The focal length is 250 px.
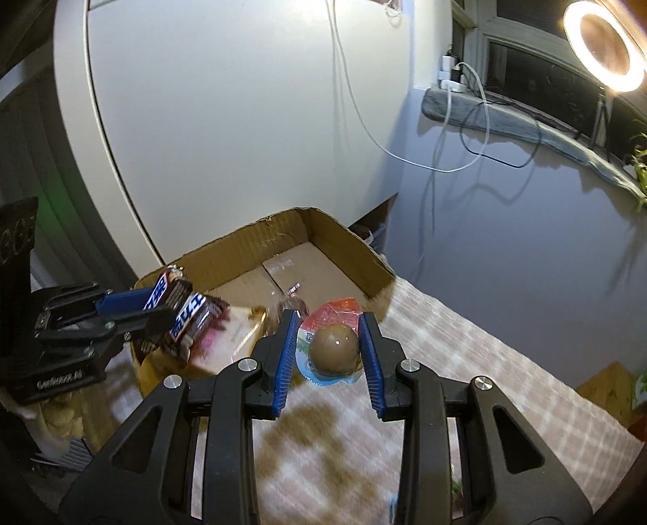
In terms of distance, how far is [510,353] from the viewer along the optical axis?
0.699ft

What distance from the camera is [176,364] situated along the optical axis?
184 mm

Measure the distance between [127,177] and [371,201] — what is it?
54.1 centimetres

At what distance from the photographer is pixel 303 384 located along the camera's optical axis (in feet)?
0.70

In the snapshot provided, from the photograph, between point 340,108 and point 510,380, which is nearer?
point 510,380

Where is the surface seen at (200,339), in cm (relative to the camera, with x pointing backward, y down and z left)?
(-20.5, 7.9, 11.8)

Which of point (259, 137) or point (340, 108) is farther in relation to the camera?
point (340, 108)

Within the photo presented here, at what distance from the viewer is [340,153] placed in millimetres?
449

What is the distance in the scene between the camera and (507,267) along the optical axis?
54.9 centimetres

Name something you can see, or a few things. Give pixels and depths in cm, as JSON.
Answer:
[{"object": "sealed braised egg", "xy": [333, 350], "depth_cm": 10.2}, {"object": "pale checked cloth", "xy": [464, 363], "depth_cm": 21.5}]

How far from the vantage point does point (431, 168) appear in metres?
0.59

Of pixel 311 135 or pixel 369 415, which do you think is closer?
pixel 369 415

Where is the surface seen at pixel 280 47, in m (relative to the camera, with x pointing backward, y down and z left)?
(-0.246, -0.283, 0.061)

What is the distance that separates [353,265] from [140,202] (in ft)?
0.87

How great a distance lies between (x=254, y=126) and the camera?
29.4 centimetres

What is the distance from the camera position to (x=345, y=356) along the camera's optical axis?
0.10m

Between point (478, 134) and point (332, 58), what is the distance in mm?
367

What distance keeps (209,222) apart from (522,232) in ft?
2.20
